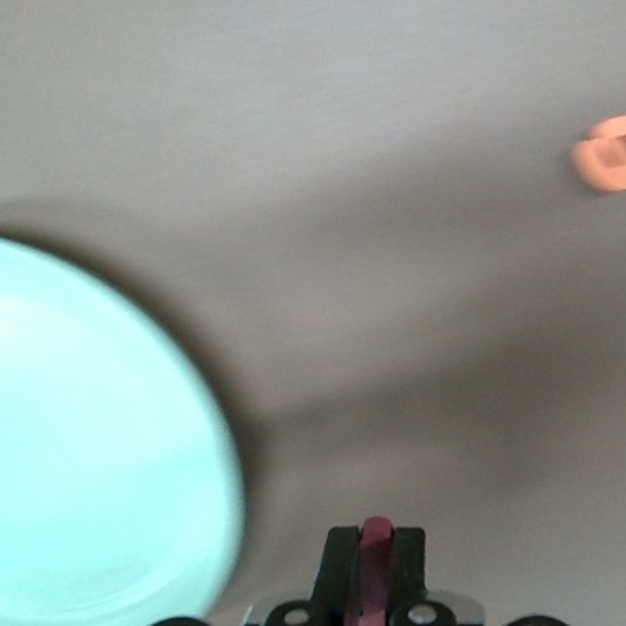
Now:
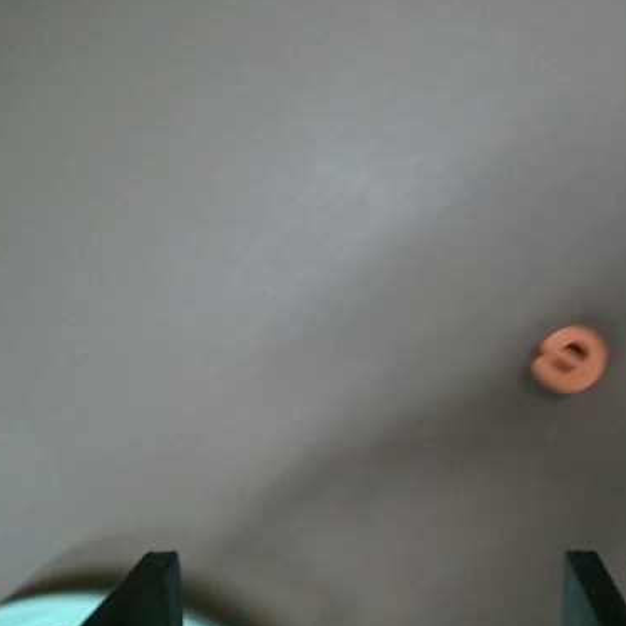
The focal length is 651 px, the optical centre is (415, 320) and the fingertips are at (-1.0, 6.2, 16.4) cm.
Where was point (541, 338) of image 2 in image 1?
[599, 121]
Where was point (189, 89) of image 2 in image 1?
out of view
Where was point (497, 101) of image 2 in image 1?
out of view
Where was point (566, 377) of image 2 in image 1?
[607, 172]
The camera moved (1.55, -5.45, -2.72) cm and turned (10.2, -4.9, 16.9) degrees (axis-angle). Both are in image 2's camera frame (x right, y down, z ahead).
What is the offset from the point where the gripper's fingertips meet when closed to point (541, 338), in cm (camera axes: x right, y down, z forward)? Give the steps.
Same point in image 1: (599, 121)
Lens distortion: small
With the camera's turn undone = (599, 121) rotated by (-10.2, 4.9, -16.9) degrees = (602, 186)
Shift in y = 186 − 338 = -152 px
Pixels from centre = 186 − 320 = -134 px
Depth = (focal length × move down − pixels from centre × move ahead) ÷ shift = (651 × (-5.45) − (-134) × (-2.72)) ÷ (-152) = (-3547.95 − 364.48) ÷ (-152) = -3912.43 ÷ (-152) = 25.7 cm
Right of the camera = (x − centre x) × depth ÷ focal length = (541 − 415) × 25.7 ÷ 651 = 5.0 cm
Down from the camera = (y − centre y) × depth ÷ focal length = (338 − 320) × 25.7 ÷ 651 = 0.7 cm
Offset = (right, down, depth) − fingertips = (5.0, 0.7, 25.7) − (-1.0, 6.2, 16.4) = (6.0, -5.5, 9.3) cm
Between the fingers? no
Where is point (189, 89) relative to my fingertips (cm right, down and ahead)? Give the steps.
Same point in image 1: out of view, so can't triangulate
Estimated depth ≈ 24.9 cm
Right of the camera = (x − centre x) × depth ÷ focal length = (189 − 415) × 24.9 ÷ 651 = -8.6 cm
Down from the camera = (y − centre y) × depth ÷ focal length = (89 − 320) × 24.9 ÷ 651 = -8.8 cm
Offset = (right, down, depth) − fingertips = (-8.6, -8.8, 24.9) − (-1.0, 6.2, 16.4) = (-7.6, -15.0, 8.5) cm
Between the fingers? no
